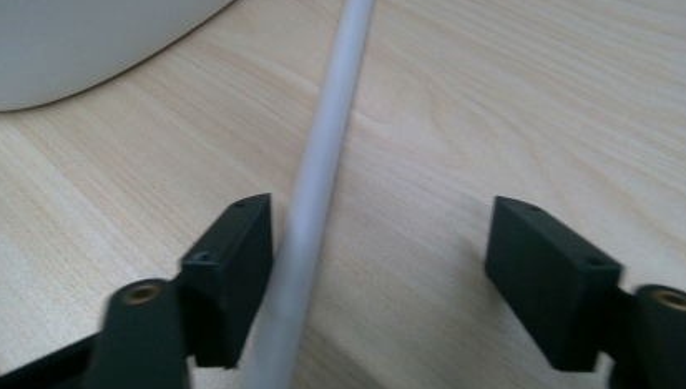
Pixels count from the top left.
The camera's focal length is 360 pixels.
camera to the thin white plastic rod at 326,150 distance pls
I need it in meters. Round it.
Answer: 0.12 meters.
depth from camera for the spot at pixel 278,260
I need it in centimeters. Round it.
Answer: 9 centimeters.
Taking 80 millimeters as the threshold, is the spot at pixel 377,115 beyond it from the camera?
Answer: Yes.
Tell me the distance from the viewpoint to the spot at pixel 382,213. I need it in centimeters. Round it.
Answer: 11 centimeters.
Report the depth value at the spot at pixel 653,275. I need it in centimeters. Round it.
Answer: 11 centimeters.
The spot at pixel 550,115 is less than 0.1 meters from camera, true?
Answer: No.
